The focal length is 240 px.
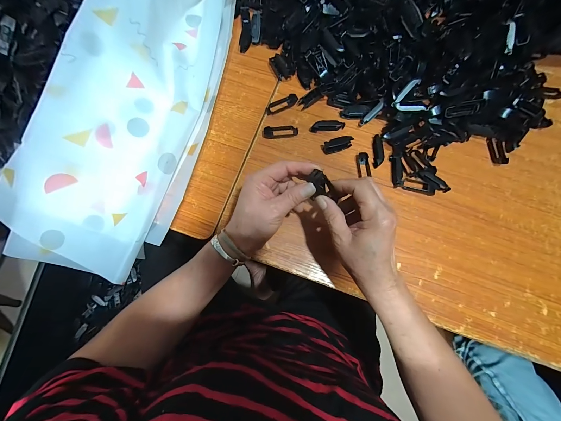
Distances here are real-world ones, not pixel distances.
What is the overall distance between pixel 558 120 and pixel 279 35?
51.4 cm

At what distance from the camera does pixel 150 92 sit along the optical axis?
38.9cm

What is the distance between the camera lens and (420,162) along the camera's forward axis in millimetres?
388

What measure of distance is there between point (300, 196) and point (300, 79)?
0.250m

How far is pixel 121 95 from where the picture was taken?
0.371m

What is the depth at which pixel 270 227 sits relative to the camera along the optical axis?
10.90 inches

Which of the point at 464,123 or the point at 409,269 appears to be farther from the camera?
the point at 464,123

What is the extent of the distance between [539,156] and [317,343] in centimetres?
48.3

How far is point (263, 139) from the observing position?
1.303ft

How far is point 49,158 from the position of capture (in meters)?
0.332

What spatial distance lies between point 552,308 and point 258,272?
26.71 inches

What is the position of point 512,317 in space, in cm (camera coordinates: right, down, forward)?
(33.3, 15.3, 33.9)

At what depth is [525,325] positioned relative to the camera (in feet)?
1.101

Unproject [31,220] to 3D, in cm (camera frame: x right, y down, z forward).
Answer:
(-35.1, 1.4, 33.4)

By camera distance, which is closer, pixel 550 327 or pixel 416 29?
pixel 550 327

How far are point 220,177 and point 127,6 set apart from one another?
0.285 metres

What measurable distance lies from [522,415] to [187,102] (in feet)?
2.785

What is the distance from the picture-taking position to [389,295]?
10.08 inches

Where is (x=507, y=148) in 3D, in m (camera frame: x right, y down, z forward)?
(0.380, -0.105, 0.396)

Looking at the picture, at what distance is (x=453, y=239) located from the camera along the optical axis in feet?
1.199
